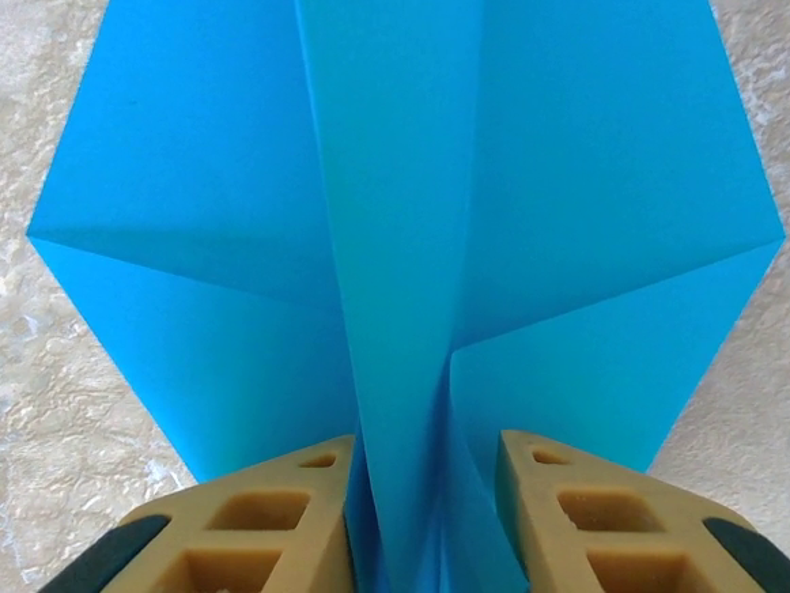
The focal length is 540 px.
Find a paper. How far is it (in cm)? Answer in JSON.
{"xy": [273, 260], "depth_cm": 8.5}
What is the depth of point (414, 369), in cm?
7.8
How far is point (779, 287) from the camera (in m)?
0.095
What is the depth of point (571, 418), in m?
0.087
